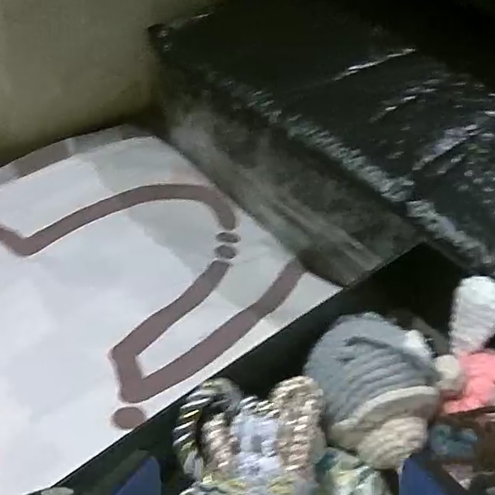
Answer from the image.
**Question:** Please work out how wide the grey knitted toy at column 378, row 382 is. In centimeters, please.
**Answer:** 5.2 cm

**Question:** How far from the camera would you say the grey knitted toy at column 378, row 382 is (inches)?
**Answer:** 8.7 in

